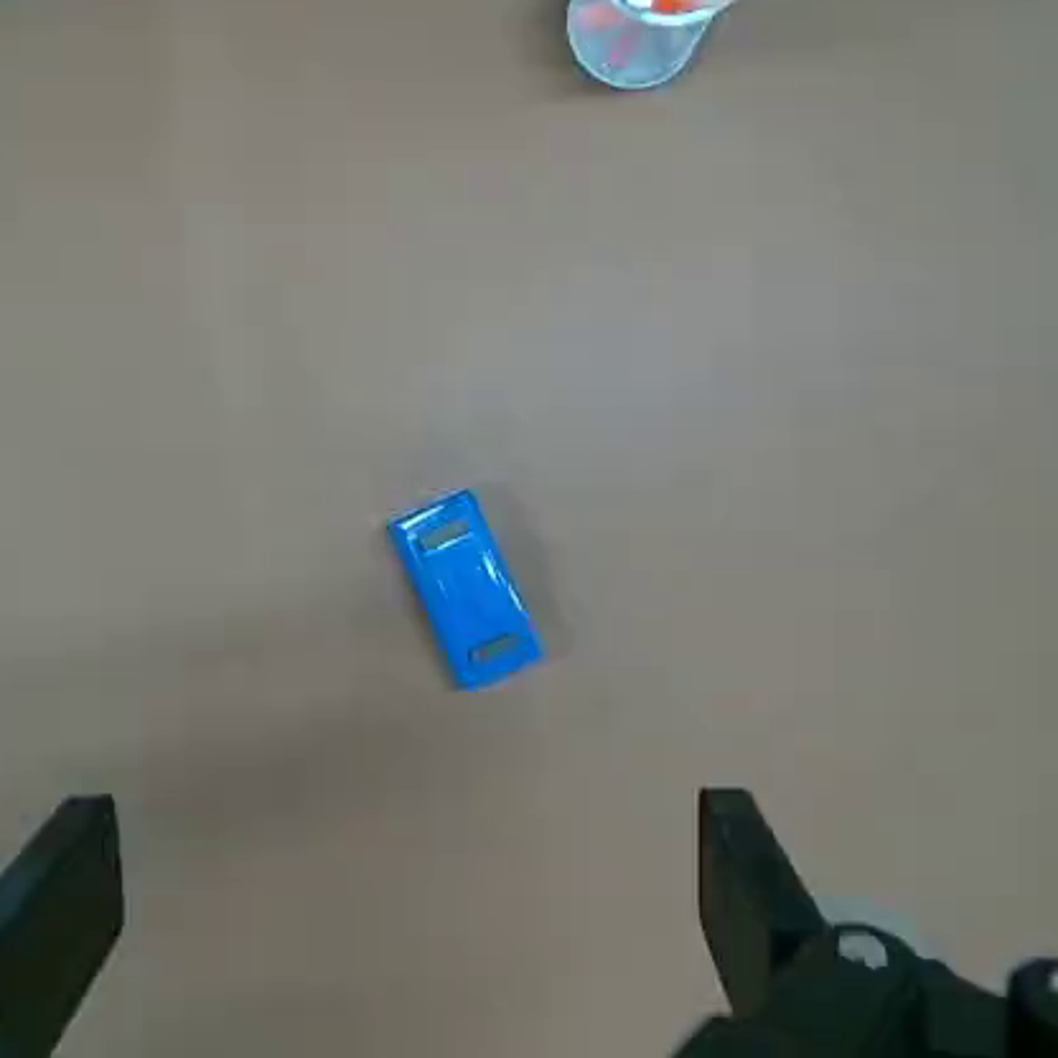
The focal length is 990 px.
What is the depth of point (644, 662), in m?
0.598
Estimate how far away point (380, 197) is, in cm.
60.2
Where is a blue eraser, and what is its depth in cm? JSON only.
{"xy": [448, 550], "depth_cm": 56.4}
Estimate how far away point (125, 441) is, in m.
0.597
